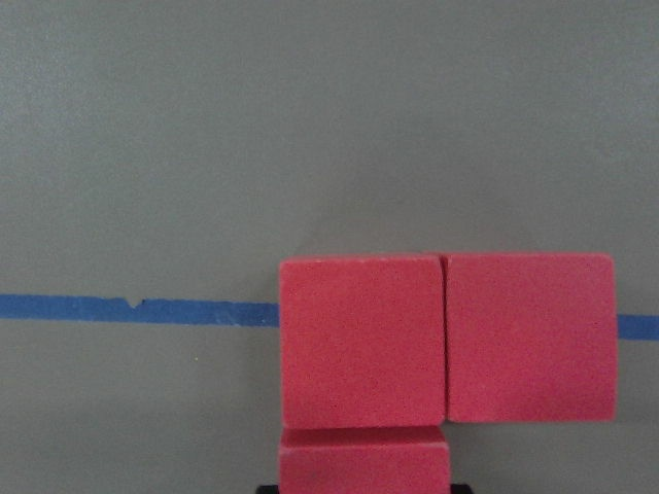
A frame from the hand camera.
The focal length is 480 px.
The red block at (362,316) has a depth from the camera of 14.5 cm.
A gripper closing on the red block at (362,316) needs an opening of about 4.9 cm.
